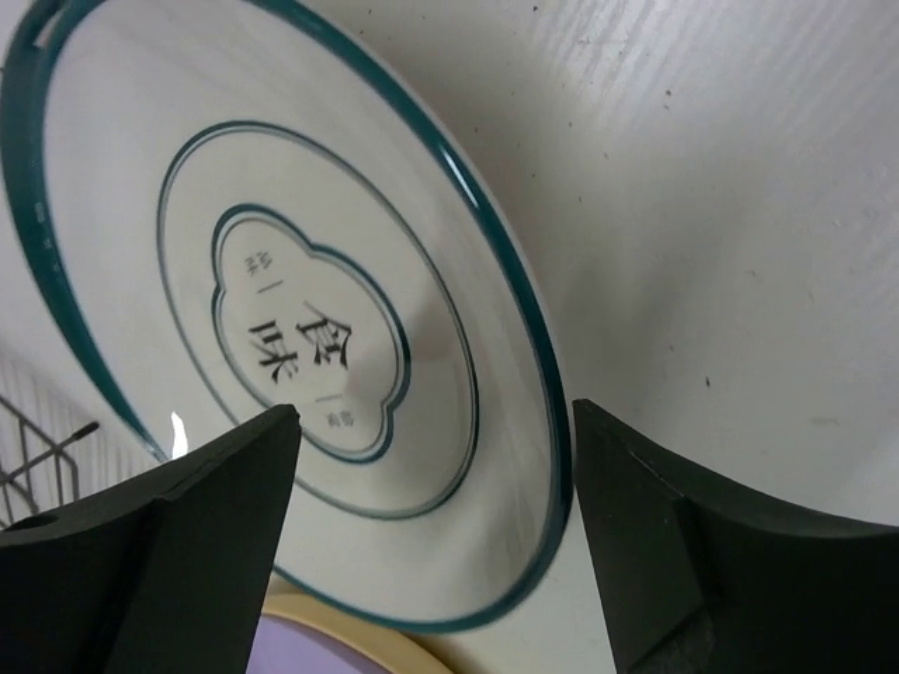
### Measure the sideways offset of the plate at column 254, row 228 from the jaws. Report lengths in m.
0.053 m to the left

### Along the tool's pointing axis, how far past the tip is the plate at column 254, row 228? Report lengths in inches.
2.0 in

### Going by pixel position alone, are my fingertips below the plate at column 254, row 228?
yes

